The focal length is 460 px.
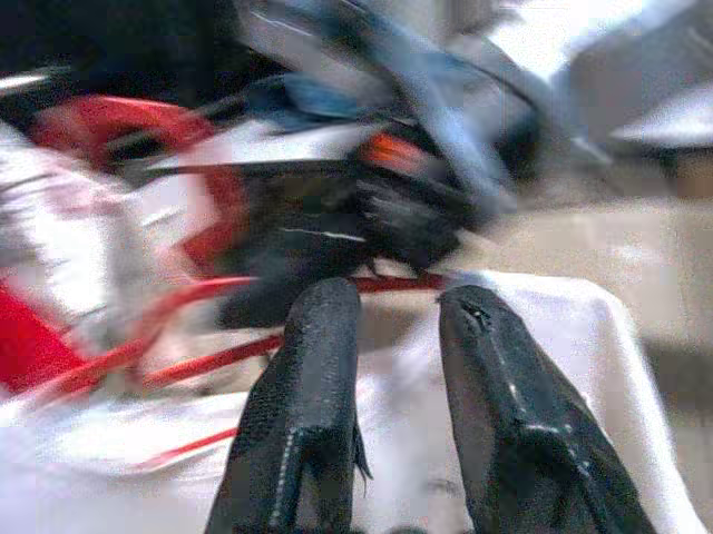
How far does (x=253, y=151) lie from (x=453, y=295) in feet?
2.72

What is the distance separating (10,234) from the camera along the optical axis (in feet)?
1.87

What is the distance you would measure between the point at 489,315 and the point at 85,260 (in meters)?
0.68

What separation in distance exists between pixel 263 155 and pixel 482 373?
80.9 centimetres

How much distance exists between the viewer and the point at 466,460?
74 mm

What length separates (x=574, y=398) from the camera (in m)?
0.06

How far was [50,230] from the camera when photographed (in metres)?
0.60

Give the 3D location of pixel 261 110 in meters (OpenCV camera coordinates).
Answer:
(-0.203, -0.319, 0.922)

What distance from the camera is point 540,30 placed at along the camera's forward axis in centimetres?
17.0

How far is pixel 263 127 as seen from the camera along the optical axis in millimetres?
950

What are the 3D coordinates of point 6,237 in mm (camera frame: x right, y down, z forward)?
(-447, -38, 569)

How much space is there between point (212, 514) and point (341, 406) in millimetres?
21

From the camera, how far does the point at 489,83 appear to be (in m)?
0.17

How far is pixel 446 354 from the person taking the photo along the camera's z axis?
0.274 ft

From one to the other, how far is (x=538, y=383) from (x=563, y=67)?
14.8 cm

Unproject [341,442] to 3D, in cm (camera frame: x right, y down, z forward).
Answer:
(-0.3, 2.3, 6.1)

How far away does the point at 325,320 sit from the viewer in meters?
0.08

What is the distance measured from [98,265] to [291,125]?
18.09 inches
